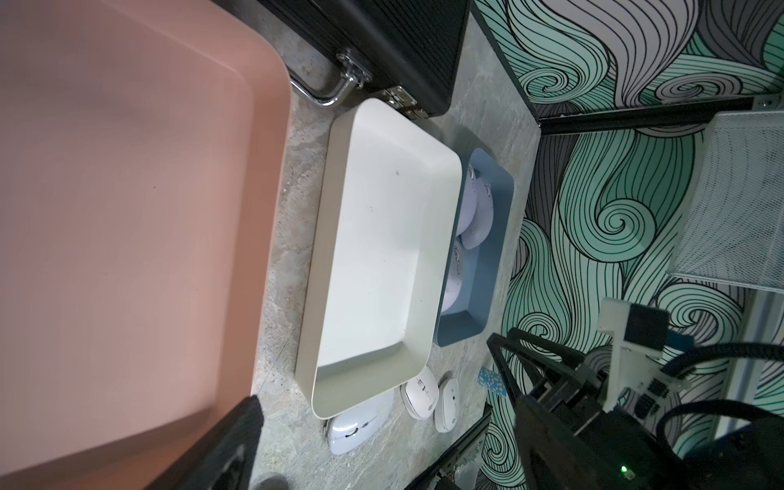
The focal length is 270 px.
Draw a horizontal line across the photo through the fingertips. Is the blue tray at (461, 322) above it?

Yes.

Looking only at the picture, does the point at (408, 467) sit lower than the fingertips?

Yes.

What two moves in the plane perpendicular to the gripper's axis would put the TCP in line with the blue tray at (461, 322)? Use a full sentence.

The alignment correction needed for the blue tray at (461, 322) in gripper coordinates is 13 cm right and 24 cm down.

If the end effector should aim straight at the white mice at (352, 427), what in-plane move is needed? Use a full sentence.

In the wrist camera view, aligning the jaws with the white mice at (352, 427) takes a move of 4 cm left and 22 cm down.

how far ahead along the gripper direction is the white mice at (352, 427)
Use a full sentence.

Looking down the gripper's axis, the fingertips are behind the white mice at (352, 427) by 13 cm.

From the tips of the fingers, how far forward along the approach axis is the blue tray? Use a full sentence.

In the gripper's forward direction, the gap from the tips to the blue tray measures 32 cm.

